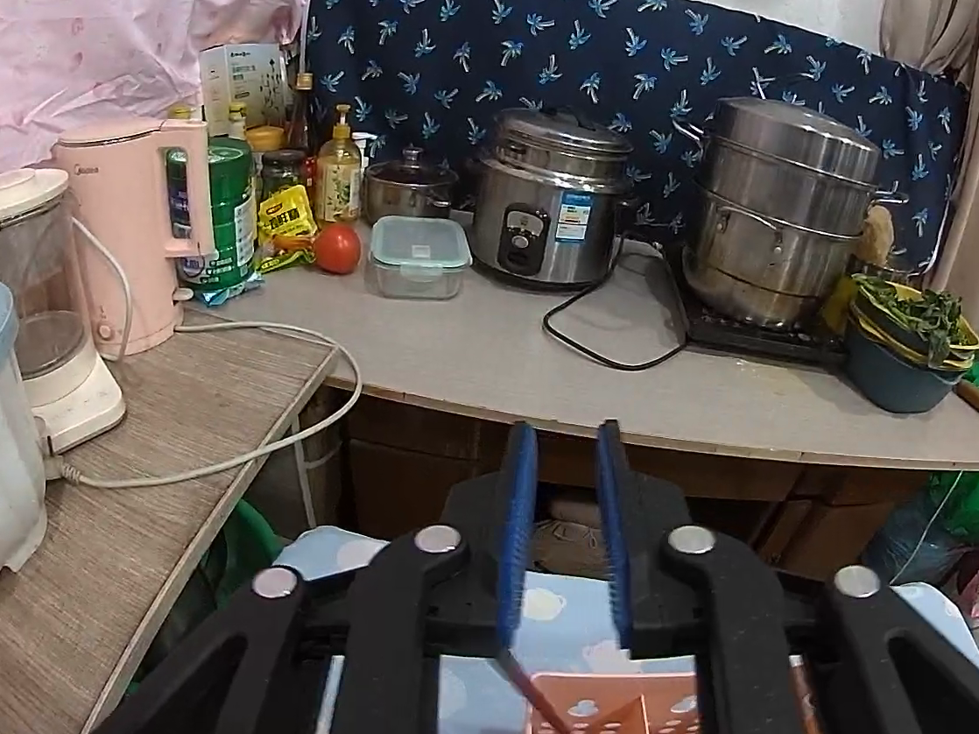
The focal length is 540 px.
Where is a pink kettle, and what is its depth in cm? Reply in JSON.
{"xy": [136, 236], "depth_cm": 42.7}
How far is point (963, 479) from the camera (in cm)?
76.3
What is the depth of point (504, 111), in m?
0.826
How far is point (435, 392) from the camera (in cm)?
58.1
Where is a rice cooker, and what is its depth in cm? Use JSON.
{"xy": [545, 205], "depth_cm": 78.9}
